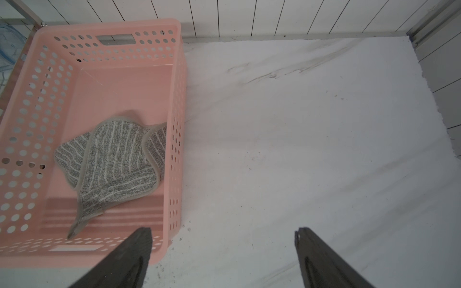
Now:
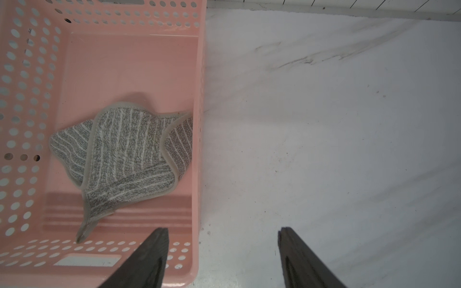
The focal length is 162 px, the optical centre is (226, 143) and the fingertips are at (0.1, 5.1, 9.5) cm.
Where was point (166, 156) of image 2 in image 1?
[149, 158]
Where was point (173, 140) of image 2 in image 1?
[154, 142]
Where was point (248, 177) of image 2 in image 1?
[224, 175]
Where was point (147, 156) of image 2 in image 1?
[134, 159]
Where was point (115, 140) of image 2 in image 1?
[107, 146]
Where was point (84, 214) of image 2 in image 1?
[76, 215]
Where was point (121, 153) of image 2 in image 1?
[112, 158]
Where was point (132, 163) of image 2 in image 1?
[120, 166]
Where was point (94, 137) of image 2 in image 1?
[91, 145]
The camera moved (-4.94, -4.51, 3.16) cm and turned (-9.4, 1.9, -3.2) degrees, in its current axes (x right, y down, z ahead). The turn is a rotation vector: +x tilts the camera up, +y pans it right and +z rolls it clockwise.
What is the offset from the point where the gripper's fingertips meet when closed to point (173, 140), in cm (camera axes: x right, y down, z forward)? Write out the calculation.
Match in image 1: (154, 142)
Lens distortion: small
Without the rotation = (154, 142) rotated by (9.4, -1.9, 3.2) degrees = (147, 111)
Shift in y = 111 - 140 = -29 px
Pixels from centre = 111 - 143 = -32 px
Depth = (focal length * move down - pixels from centre * move ahead) / shift = (162 * (-4.51) - (-32) * 3.16) / (-29) = (-730.62 - (-101.12)) / (-29) = -629.5 / (-29) = 21.7 cm
Right of the camera = (x - centre x) * depth / focal length = (173 - 226) * 21.7 / 162 = -7.1 cm
Down from the camera = (y - centre y) * depth / focal length = (140 - 143) * 21.7 / 162 = -0.4 cm
From the fingertips = (right, down, depth) - fingertips = (-7.1, -0.4, 21.7) - (0.1, 5.1, 9.5) = (-7.2, -5.5, 12.2) cm
Between the fingers? no
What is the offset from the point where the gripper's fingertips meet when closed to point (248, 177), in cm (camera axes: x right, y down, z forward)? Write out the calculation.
Match in image 1: (224, 175)
Lens distortion: small
Without the rotation = (224, 175) rotated by (9.4, -1.9, 3.2) degrees = (218, 148)
Shift in x = 218 - 248 = -30 px
Pixels from centre = 218 - 226 = -8 px
Depth = (focal length * move right - pixels from centre * move ahead) / shift = (162 * (-4.94) - (-8) * 3.16) / (-30) = (-800.28 - (-25.28)) / (-30) = -775 / (-30) = 25.8 cm
Right of the camera: about 3.6 cm
Down from the camera: about 5.0 cm
From the fingertips = (right, down, depth) - fingertips = (3.6, 5.0, 25.8) - (0.1, 5.1, 9.5) = (3.5, -0.1, 16.3) cm
Between the fingers? no
